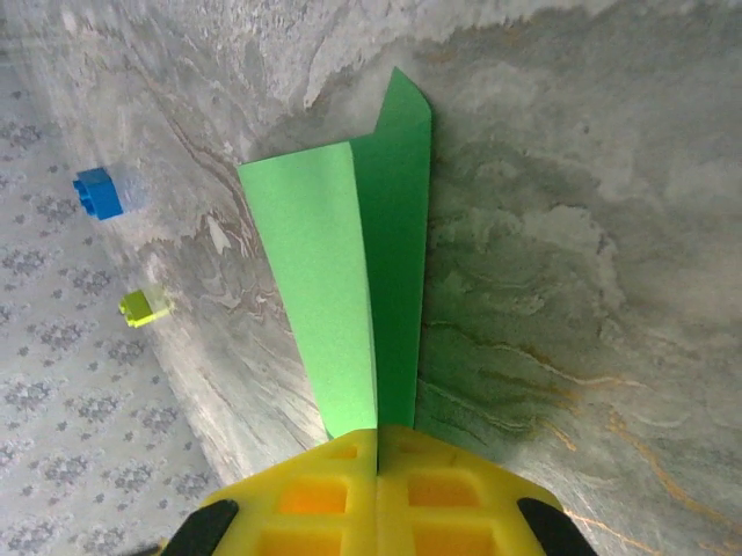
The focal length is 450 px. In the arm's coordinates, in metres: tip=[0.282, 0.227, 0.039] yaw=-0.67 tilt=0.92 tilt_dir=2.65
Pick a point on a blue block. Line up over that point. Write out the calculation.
Blue block: at (94, 184)
Where the gripper would land: (459, 393)
Offset right in the image ≈ -0.357 m
Offset up in the image ≈ -0.049 m, after correcting for the viewing angle (in raw pixels, the point is above the landing spot)
Image right, in the arm's axes = (cos(yaw), sin(yaw)) = (cos(-0.67), sin(-0.67)) = (0.784, -0.621)
Image up, in the arm's axes = (-sin(yaw), cos(yaw)) = (0.621, 0.784)
Move = offset right · image right + offset up · image up = -0.357 · (0.784, -0.621) + (-0.049) · (0.621, 0.784) = (-0.310, 0.183) m
New position = tip + move = (0.282, 0.227) + (-0.310, 0.183) = (-0.028, 0.410) m
Length of the move = √((-0.310)² + 0.183²) = 0.360 m
Lined up already (within 0.02 m)? 0.360 ≥ 0.02, so no
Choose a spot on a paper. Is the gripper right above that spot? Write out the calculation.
Paper: at (339, 209)
Where the gripper would land: (459, 393)
Offset right in the image ≈ -0.036 m
Offset up in the image ≈ 0.037 m
Image right, in the arm's axes = (cos(yaw), sin(yaw)) = (cos(-0.67), sin(-0.67)) = (0.784, -0.621)
Image up, in the arm's axes = (-sin(yaw), cos(yaw)) = (0.621, 0.784)
Move = offset right · image right + offset up · image up = -0.036 · (0.784, -0.621) + 0.037 · (0.621, 0.784) = (-0.005, 0.051) m
New position = tip + move = (0.282, 0.227) + (-0.005, 0.051) = (0.277, 0.278) m
Length of the move = √((-0.005)² + 0.051²) = 0.051 m
Lined up (within 0.02 m)? 0.051 ≥ 0.02, so no
